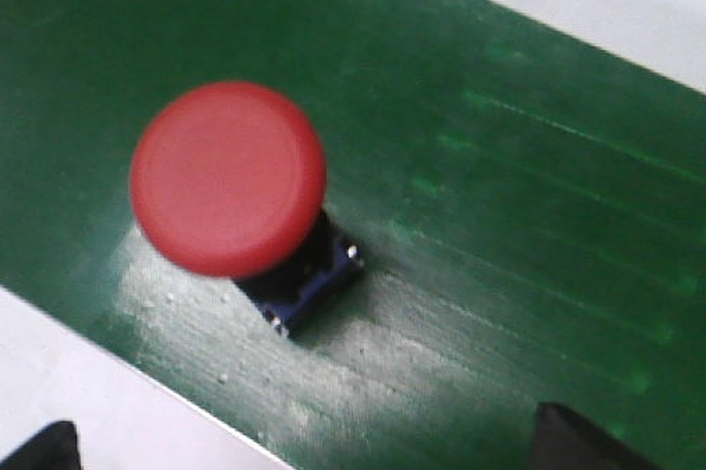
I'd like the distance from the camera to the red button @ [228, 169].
About 124 millimetres.
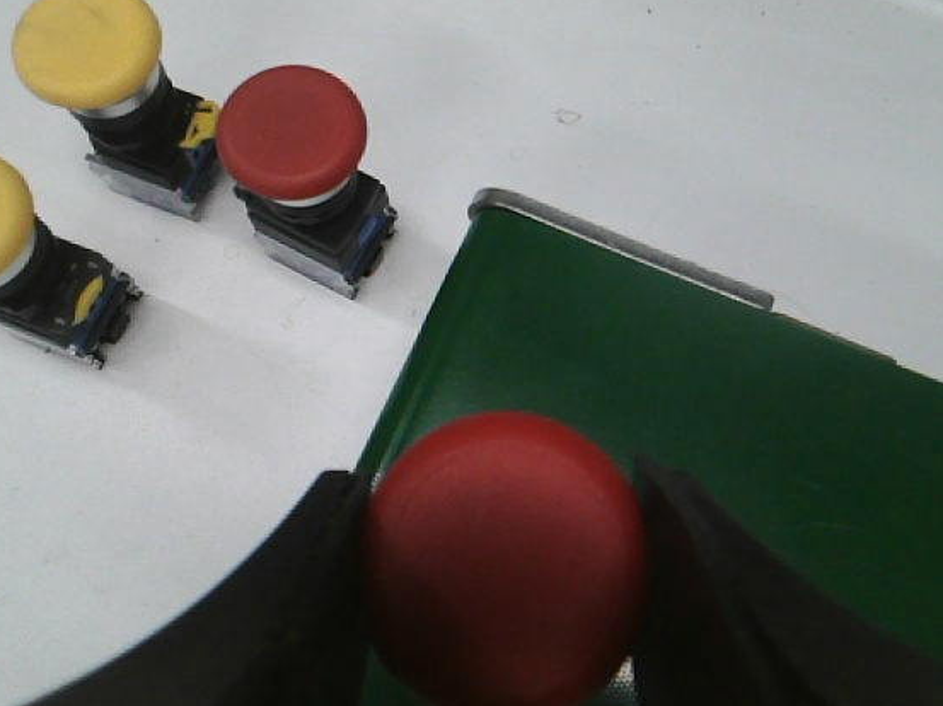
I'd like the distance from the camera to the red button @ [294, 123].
About 215 millimetres.
